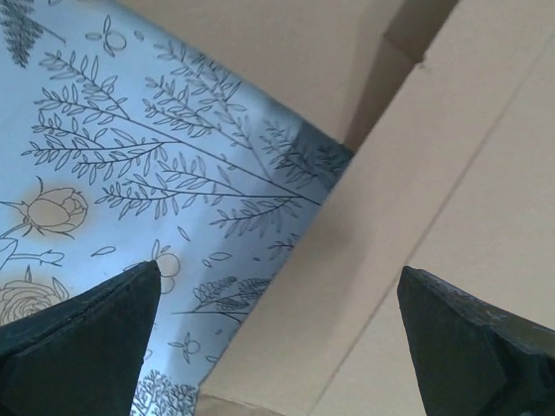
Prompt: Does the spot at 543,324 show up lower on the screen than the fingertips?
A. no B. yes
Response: B. yes

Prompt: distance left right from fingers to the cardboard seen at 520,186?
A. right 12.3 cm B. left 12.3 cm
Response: A. right 12.3 cm

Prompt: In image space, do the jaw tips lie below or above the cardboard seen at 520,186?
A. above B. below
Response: B. below

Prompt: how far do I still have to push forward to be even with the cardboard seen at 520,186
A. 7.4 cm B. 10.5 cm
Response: A. 7.4 cm

